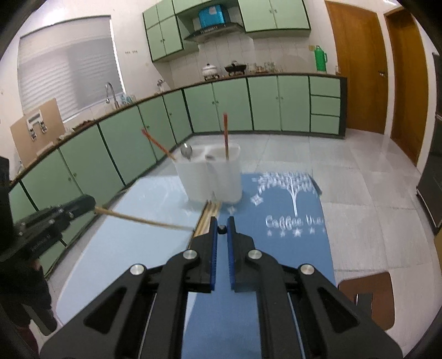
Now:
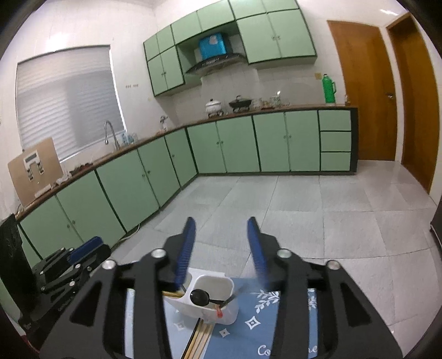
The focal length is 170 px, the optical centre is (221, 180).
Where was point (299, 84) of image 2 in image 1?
[292, 53]
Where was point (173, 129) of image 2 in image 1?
[171, 90]
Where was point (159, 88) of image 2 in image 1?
[157, 54]
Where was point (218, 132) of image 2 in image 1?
[214, 93]
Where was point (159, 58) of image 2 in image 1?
[158, 27]
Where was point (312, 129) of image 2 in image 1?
[303, 92]
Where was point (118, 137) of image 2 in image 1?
[117, 98]
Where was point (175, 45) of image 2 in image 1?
[175, 15]
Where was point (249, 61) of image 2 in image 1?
[246, 30]
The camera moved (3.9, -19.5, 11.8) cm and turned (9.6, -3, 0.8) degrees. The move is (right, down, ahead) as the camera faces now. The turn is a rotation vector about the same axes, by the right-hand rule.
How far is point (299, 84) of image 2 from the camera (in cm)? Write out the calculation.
In image 1: (292, 53)
Lens distortion: too large to triangulate
Estimated depth ~ 179.4 cm
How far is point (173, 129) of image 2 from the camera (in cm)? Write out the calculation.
In image 1: (171, 90)
Lens distortion: too large to triangulate
Estimated depth ~ 202.9 cm
